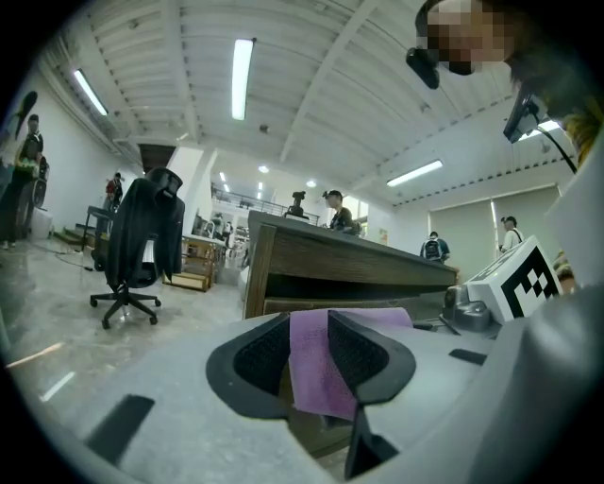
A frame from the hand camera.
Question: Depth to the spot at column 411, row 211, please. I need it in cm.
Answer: Looks like 368.2 centimeters.

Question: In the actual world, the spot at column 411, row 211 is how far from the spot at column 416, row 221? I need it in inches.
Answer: 14.5 inches

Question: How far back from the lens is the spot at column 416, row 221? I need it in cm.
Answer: Looks like 353.1 centimeters.

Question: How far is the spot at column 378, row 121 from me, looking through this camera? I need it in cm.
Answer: Its depth is about 165.7 centimeters.

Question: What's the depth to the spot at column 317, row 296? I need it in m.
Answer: Maybe 0.187 meters.

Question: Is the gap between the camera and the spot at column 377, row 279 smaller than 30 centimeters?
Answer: Yes

